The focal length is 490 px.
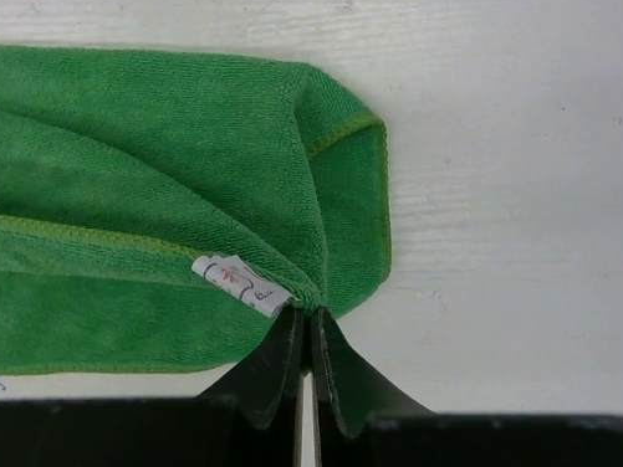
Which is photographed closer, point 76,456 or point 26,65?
point 76,456

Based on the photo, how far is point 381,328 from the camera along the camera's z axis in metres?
0.242

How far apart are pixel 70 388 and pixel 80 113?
0.467 feet

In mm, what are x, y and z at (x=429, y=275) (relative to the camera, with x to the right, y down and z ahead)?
(57, 20, 234)

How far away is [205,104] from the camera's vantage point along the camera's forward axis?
0.207m

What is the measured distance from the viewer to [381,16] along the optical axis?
20.1 cm

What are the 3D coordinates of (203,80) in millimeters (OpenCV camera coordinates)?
(-45, -63, 205)

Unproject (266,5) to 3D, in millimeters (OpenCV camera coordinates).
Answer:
(-18, -91, 200)

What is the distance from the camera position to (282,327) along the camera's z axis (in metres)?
0.120

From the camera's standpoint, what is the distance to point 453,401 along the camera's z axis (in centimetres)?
25.5

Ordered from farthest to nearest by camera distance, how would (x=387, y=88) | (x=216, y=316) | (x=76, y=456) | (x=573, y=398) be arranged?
(x=573, y=398)
(x=216, y=316)
(x=387, y=88)
(x=76, y=456)

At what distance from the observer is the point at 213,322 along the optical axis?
0.774 feet

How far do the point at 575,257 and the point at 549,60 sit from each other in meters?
0.092

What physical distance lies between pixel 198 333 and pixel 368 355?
86mm

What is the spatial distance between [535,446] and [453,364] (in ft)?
0.758

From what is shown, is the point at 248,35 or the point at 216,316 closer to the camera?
the point at 248,35

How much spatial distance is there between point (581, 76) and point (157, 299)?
8.44 inches

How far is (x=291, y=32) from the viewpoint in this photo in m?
0.203

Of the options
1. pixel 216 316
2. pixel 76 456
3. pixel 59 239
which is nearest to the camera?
pixel 76 456

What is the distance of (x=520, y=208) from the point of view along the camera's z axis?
0.737 feet

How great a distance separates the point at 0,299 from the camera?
0.235 m

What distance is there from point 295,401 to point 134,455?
1.87 inches

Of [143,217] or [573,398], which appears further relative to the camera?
[573,398]
